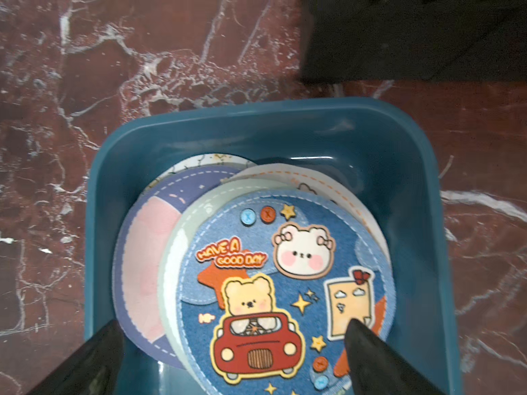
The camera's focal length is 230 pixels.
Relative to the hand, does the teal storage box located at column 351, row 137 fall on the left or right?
right

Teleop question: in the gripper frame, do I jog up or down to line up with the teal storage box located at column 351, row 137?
up

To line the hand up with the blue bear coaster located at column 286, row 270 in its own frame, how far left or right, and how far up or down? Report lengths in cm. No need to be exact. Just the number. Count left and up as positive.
-5, -5

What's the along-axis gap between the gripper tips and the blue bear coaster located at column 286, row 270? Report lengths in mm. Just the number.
87

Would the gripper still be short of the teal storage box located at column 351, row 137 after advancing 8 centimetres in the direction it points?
Yes

